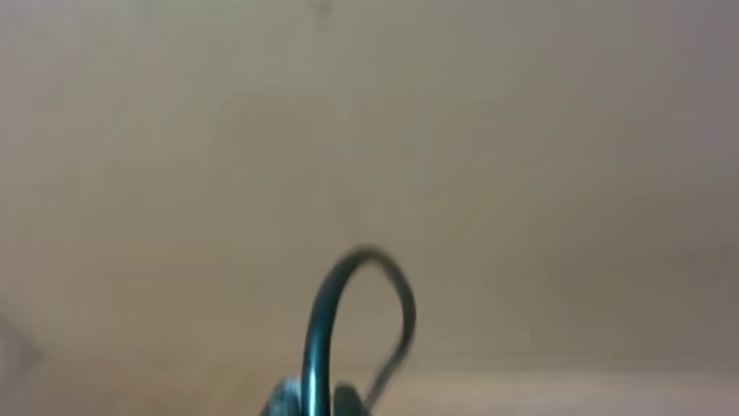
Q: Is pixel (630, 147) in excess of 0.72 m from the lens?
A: no
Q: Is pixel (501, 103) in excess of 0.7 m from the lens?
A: no
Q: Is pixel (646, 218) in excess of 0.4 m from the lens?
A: yes
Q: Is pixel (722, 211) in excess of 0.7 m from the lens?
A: no
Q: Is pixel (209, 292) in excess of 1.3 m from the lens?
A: no
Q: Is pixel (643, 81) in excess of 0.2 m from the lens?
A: yes
